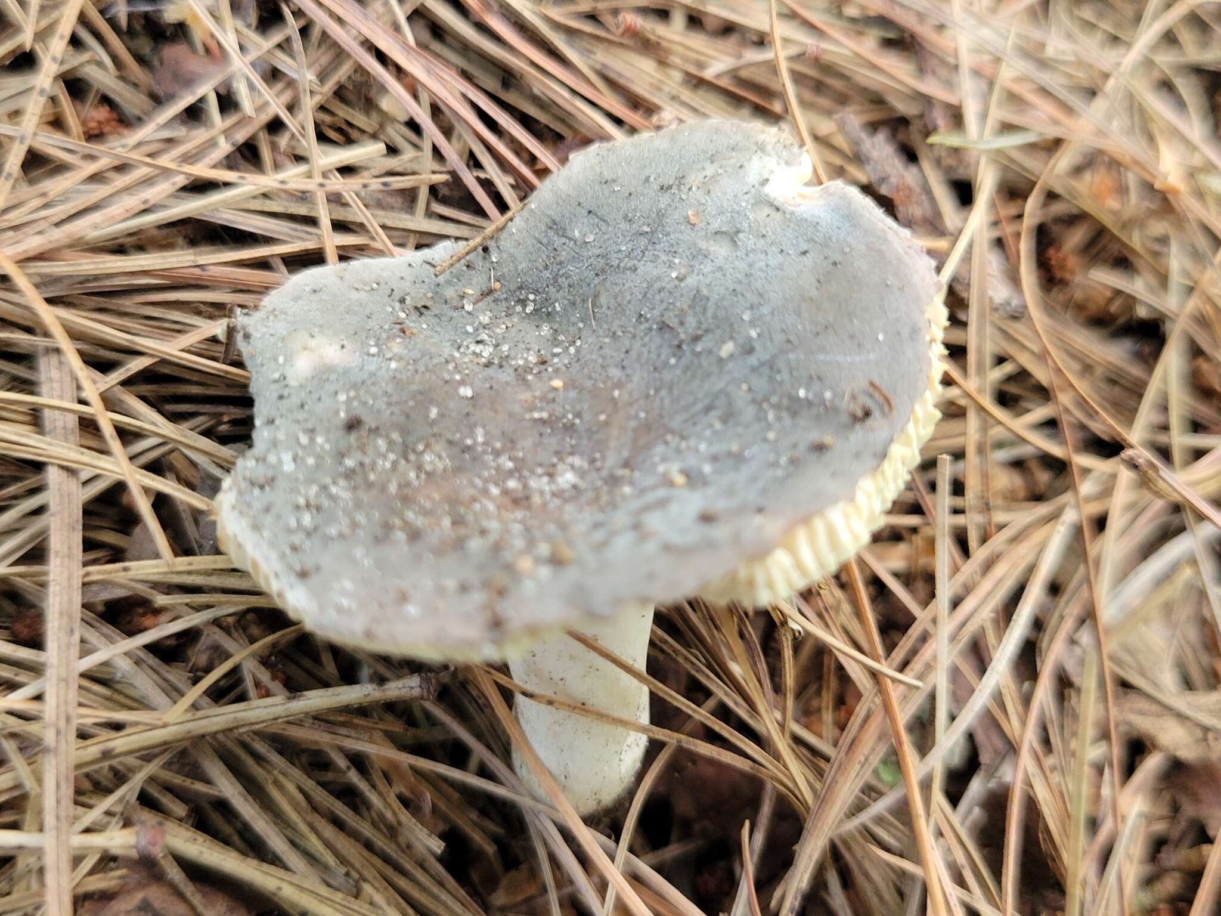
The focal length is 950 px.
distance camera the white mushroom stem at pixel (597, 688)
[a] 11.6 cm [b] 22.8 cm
a
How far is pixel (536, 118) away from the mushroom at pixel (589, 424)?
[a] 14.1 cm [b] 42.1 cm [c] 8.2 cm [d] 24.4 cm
c
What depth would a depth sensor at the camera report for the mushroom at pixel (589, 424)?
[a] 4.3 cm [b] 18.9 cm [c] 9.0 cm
c
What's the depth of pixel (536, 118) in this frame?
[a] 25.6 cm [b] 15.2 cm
b
